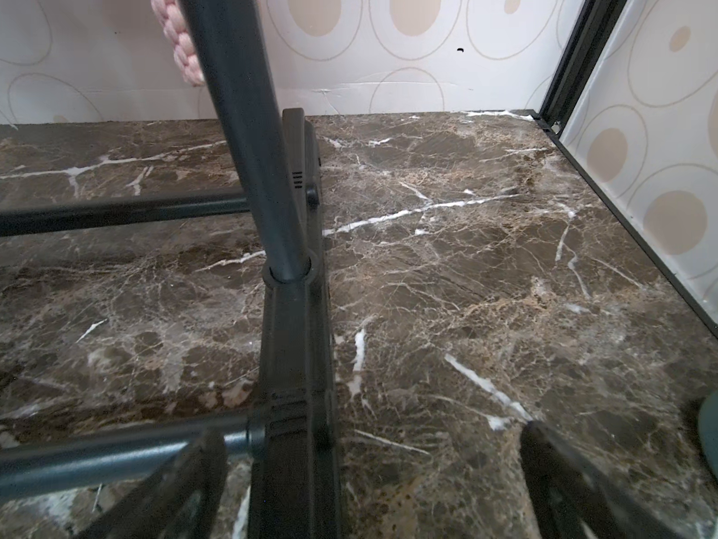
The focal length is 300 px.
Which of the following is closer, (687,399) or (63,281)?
(687,399)

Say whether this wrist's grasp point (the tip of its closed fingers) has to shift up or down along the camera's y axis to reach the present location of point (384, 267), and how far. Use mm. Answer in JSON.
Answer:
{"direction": "up", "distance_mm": 51}

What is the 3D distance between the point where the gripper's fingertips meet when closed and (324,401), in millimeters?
45

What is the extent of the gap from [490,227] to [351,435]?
0.186 meters

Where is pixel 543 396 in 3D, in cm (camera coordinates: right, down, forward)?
(10.6, 6.8, 16.7)

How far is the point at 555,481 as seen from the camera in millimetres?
74

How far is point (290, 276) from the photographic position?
0.168m

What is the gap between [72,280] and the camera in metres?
0.227

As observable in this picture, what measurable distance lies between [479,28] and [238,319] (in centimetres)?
39.9

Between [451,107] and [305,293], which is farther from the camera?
[451,107]

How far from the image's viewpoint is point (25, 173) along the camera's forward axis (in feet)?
1.003

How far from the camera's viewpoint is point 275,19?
34.1 cm

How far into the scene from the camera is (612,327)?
0.627ft

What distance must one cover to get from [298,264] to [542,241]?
0.648 ft

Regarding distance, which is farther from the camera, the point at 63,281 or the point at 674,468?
the point at 63,281

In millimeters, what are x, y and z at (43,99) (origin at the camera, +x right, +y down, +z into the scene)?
(-386, -194, 389)

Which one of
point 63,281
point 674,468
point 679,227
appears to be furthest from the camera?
point 679,227

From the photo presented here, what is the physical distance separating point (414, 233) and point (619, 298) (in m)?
0.152

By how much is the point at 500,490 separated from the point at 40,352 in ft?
0.891

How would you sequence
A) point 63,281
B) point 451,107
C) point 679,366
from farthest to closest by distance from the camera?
point 451,107 → point 63,281 → point 679,366

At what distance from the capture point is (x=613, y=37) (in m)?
0.328

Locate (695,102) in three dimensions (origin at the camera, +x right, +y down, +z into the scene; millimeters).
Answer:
(303, -140, 254)

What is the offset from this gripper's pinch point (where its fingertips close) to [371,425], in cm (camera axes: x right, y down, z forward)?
(0.2, 2.7, 6.6)

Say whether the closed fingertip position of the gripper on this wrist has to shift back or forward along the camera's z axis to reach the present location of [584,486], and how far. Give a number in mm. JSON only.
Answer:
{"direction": "back", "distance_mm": 31}

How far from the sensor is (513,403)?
16.6cm

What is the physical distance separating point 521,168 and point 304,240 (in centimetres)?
25.3

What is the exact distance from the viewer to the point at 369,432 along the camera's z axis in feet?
0.524
